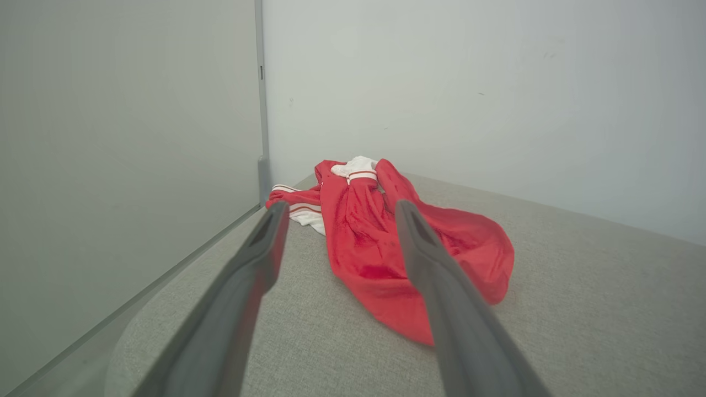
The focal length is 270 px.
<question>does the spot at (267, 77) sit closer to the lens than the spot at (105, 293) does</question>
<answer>No.</answer>
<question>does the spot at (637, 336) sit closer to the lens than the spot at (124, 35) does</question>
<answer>Yes.</answer>
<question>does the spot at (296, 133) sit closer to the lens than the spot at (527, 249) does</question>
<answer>No.</answer>
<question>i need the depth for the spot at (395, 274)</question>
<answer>Its depth is about 27.1 centimetres.</answer>
